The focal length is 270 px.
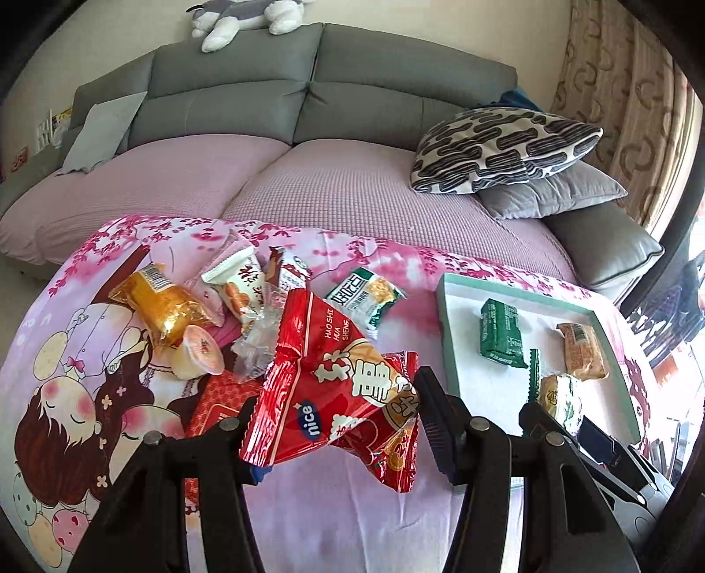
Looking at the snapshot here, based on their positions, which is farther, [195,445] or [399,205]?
[399,205]

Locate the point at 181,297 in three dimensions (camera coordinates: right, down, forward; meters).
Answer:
(-0.151, -0.006, 0.207)

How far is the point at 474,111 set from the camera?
48.7 cm

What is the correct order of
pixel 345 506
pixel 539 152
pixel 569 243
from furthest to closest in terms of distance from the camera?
pixel 569 243 → pixel 539 152 → pixel 345 506

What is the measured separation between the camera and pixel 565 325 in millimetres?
282

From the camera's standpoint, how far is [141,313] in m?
0.188

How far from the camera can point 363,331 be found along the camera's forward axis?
245 mm

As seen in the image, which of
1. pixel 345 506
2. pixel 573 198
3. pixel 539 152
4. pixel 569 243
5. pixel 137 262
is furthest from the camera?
pixel 569 243

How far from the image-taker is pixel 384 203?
0.434m

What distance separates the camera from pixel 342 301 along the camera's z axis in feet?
0.834

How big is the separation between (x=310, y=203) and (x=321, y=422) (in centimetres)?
40.1

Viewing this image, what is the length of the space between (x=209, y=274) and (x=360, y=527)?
24.8 centimetres

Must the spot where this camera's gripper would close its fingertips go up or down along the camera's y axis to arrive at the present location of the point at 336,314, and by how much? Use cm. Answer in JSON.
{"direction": "up", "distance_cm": 3.1}

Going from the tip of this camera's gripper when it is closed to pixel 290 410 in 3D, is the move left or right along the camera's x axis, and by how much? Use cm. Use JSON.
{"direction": "left", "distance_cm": 1.9}

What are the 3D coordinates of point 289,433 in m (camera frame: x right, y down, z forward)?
(-0.019, 0.040, 0.076)

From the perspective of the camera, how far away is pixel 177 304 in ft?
0.658

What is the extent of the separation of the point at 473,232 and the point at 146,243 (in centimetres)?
51.9

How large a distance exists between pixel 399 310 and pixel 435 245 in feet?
0.584

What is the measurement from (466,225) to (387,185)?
165 millimetres

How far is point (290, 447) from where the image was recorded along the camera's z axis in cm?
7.4

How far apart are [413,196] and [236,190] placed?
362mm

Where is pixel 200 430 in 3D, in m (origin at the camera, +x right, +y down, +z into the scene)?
(-0.113, 0.095, 0.164)

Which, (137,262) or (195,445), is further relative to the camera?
(137,262)

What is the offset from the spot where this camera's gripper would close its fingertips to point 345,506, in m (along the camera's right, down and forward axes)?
(-0.004, 0.108, 0.021)

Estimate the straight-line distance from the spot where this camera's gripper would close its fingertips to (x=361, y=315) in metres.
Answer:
0.118

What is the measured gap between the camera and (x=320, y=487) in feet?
0.526

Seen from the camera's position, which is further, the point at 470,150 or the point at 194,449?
the point at 470,150
